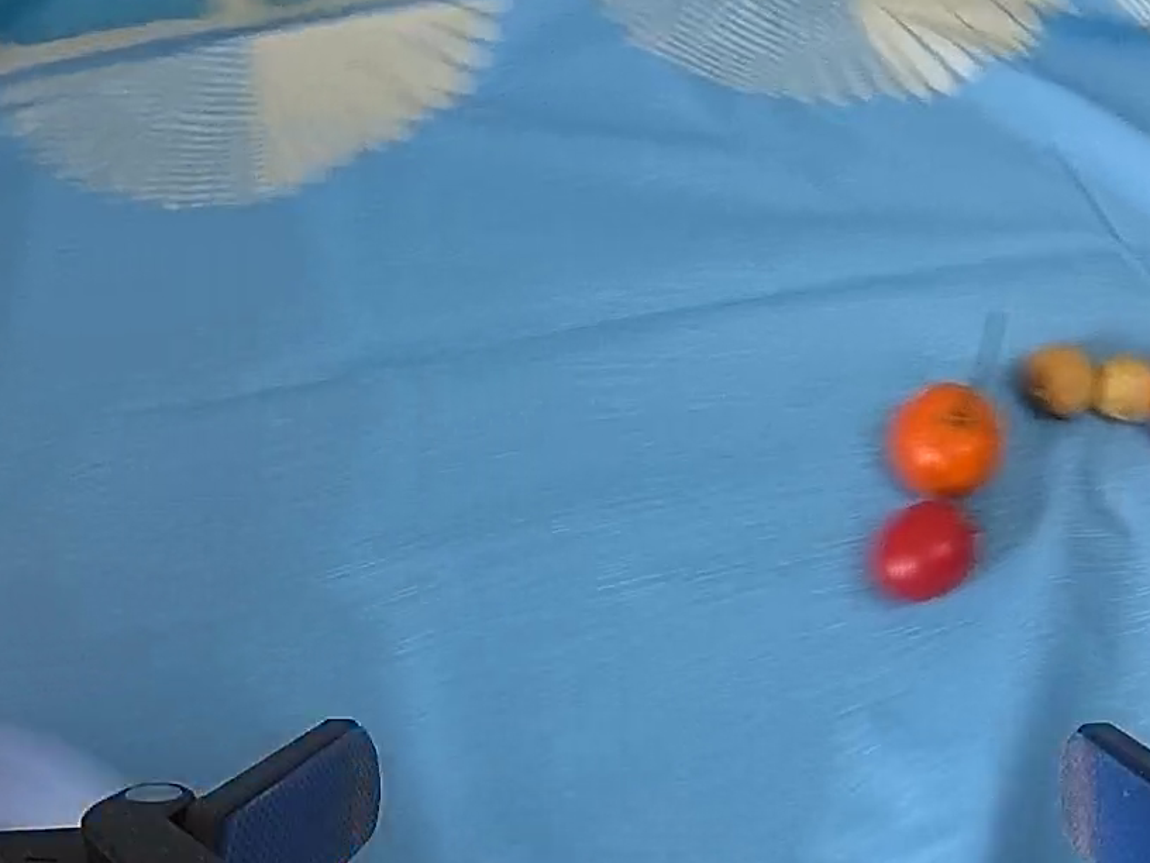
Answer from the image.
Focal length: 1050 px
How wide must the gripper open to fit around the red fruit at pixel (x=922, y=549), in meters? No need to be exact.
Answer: 0.03 m
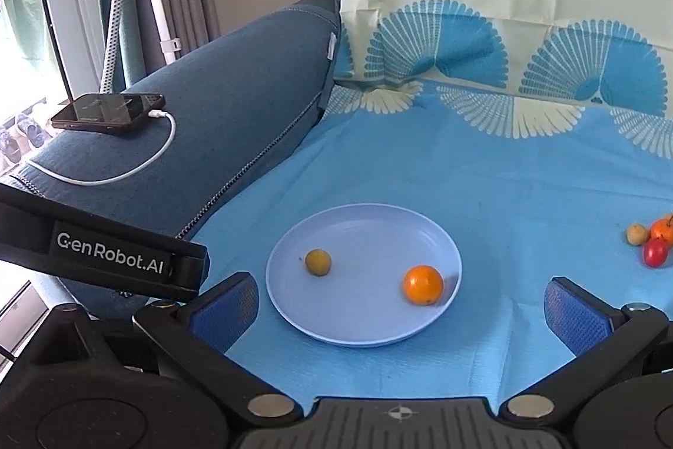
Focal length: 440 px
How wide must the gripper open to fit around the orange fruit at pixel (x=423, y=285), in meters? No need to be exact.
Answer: 0.04 m
